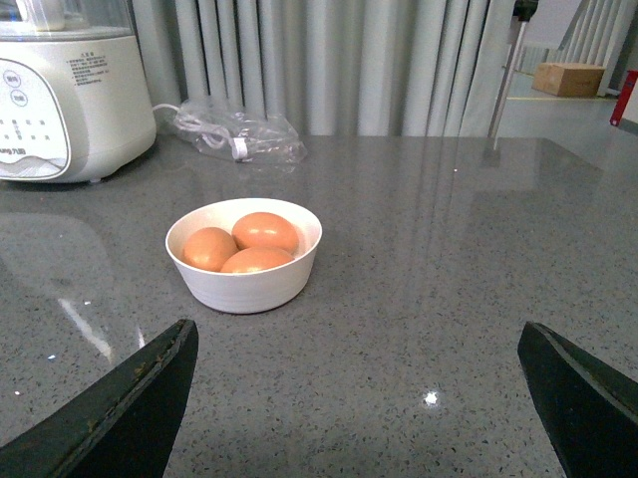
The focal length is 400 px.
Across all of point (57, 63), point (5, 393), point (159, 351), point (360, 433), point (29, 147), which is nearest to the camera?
point (159, 351)

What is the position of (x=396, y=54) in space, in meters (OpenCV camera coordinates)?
(0.129, -0.321, 0.666)

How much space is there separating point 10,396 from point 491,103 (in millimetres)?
783

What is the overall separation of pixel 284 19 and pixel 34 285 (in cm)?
53.2

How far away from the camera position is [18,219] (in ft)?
1.399

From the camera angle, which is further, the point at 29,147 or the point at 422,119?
the point at 422,119

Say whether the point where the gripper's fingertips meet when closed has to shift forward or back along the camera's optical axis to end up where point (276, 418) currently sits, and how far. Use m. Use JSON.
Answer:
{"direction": "forward", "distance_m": 0.120}

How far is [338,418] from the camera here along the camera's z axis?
221 mm

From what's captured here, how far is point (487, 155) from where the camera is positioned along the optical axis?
621 millimetres

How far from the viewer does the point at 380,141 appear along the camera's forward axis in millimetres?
685

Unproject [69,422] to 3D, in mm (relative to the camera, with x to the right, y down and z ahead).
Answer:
(-41, 30, 65)

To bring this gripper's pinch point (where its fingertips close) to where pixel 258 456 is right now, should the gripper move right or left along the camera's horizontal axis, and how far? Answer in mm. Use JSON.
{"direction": "left", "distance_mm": 39}

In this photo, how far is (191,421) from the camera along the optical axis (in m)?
0.219

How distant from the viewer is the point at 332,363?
255 mm

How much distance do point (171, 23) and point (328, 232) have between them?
0.494 metres

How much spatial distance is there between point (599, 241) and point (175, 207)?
45.1cm

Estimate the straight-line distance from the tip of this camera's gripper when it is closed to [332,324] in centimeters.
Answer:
19.0

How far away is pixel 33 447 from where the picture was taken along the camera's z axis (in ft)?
0.198

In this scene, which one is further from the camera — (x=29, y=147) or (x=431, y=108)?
(x=431, y=108)

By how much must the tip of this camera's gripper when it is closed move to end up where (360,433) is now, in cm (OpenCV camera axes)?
(1.4, 8.0, 11.2)

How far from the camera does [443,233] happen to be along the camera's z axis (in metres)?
0.407

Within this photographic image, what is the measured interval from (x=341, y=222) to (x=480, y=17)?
452 millimetres

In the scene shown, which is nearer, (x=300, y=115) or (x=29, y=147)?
(x=29, y=147)

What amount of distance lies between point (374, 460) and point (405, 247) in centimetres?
21.8

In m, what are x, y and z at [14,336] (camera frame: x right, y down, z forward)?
(-0.213, 0.064, 0.274)

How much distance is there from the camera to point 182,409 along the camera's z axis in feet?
0.304

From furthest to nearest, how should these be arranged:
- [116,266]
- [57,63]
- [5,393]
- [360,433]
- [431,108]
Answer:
1. [431,108]
2. [57,63]
3. [116,266]
4. [5,393]
5. [360,433]
